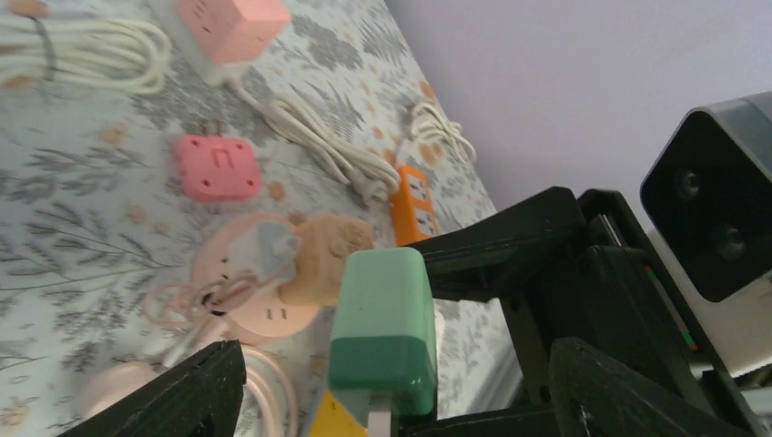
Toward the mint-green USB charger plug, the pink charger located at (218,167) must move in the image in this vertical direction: down.
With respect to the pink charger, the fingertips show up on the right side of the frame.
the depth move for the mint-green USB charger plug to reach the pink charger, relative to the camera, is farther
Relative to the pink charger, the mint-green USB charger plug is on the right in the image.
